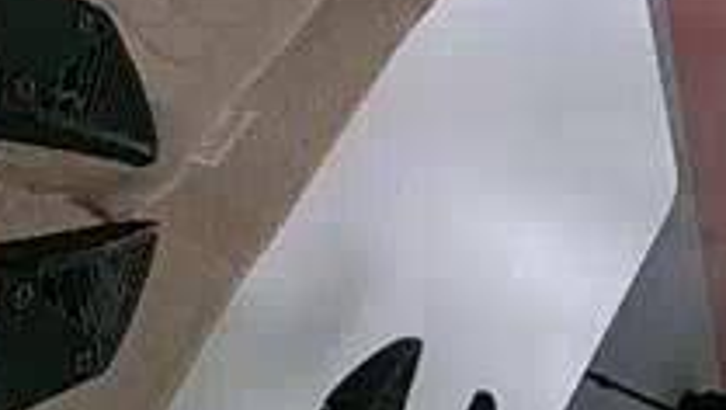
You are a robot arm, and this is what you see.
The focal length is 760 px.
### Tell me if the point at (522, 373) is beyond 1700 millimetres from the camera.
no

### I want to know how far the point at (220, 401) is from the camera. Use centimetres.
approx. 42.9 centimetres

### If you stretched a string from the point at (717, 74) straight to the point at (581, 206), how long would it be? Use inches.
approx. 123.5 inches

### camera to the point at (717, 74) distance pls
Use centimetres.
approx. 342.6 centimetres

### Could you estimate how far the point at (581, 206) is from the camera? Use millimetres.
approx. 716 millimetres

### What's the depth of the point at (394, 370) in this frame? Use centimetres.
approx. 41.4 centimetres

